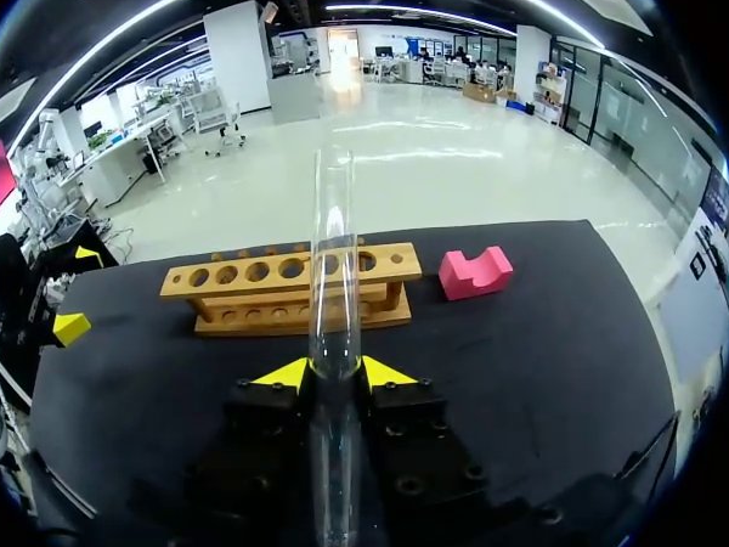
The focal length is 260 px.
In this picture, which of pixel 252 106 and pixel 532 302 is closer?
pixel 532 302

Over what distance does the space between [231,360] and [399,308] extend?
18.6 cm

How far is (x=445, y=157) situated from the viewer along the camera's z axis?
93.48 inches

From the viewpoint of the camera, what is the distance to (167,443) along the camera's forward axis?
0.16 meters

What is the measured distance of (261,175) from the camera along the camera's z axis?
84.50 inches

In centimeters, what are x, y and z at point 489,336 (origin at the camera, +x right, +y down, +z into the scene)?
(13.8, 6.9, 25.4)

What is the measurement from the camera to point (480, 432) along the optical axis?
18.8 centimetres

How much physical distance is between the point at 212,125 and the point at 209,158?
437 millimetres

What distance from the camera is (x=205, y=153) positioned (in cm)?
265.0

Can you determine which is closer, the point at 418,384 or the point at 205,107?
the point at 418,384

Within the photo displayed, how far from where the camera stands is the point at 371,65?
4.75m

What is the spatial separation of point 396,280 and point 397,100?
4835mm

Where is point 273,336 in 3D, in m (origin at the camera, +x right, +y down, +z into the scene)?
(-0.095, 0.067, 0.254)

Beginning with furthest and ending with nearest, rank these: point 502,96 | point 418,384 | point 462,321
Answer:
point 502,96, point 462,321, point 418,384

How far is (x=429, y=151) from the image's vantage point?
2.45 metres

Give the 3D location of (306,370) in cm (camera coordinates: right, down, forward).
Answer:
(-2.2, 3.9, 9.5)

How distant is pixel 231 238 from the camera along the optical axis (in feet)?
5.18

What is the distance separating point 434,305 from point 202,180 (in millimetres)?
2792

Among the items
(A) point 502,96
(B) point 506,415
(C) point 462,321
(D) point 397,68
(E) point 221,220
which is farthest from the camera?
(D) point 397,68

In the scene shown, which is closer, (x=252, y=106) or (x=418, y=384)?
(x=418, y=384)

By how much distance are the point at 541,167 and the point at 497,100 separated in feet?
10.56

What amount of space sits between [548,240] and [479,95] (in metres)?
5.96

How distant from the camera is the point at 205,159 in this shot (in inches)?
100.13
